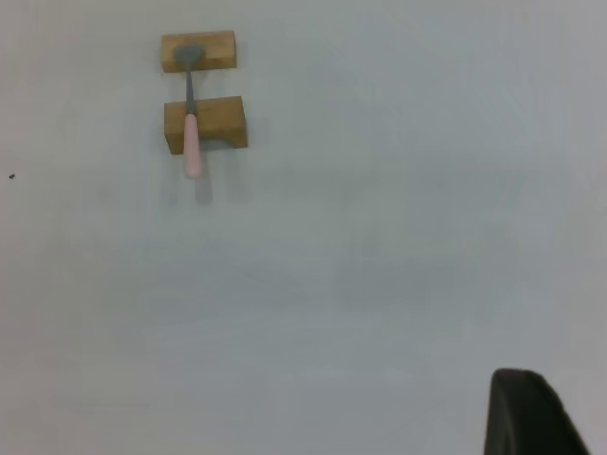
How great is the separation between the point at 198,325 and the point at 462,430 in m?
0.196

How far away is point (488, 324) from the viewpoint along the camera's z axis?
514mm

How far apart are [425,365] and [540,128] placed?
0.230 meters

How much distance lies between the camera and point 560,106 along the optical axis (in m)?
0.604

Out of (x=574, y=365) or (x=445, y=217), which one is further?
(x=445, y=217)

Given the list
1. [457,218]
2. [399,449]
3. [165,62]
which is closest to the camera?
[399,449]

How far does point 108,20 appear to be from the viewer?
0.652 m

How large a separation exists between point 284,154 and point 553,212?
0.712 ft

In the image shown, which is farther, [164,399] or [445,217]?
[445,217]

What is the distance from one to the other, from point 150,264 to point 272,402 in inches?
5.53

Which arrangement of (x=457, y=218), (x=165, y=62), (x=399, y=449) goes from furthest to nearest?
1. (x=165, y=62)
2. (x=457, y=218)
3. (x=399, y=449)

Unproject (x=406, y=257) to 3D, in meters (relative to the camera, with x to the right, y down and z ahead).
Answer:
(0.077, 0.023, 0.539)

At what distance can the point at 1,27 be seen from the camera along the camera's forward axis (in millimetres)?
647

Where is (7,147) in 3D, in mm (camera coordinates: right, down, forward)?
(-242, -66, 587)

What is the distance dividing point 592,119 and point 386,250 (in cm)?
21.5

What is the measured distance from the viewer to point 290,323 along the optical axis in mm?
514

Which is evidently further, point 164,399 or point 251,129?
point 251,129

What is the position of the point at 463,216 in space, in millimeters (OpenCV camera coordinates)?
(124, -9, 555)

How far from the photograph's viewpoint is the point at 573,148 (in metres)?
0.584

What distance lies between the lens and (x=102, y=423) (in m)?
0.482

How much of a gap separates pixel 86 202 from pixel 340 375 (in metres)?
0.241

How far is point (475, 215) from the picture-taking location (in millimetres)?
555

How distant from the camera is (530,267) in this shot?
534mm
